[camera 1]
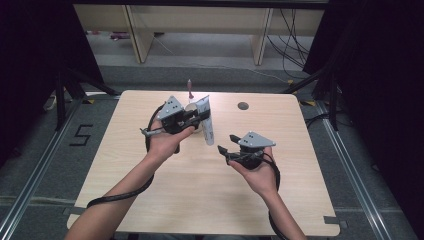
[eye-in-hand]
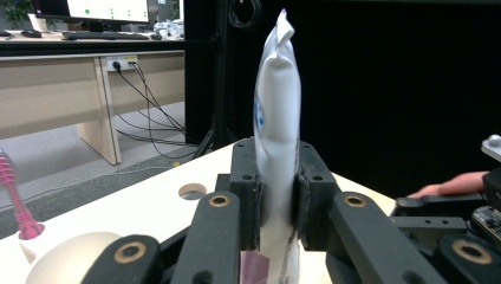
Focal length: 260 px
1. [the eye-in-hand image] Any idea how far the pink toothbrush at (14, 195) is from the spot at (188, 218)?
23.0 centimeters
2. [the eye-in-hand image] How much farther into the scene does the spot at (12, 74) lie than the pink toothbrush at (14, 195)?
93.9 centimeters
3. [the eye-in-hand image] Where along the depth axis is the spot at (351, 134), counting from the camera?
110.1 centimeters
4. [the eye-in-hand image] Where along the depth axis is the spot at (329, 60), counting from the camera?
107.7 centimeters
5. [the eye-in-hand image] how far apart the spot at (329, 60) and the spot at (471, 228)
100.8 centimeters
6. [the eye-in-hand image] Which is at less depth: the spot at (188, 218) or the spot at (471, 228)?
the spot at (471, 228)
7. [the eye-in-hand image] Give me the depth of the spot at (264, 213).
8.6 centimeters
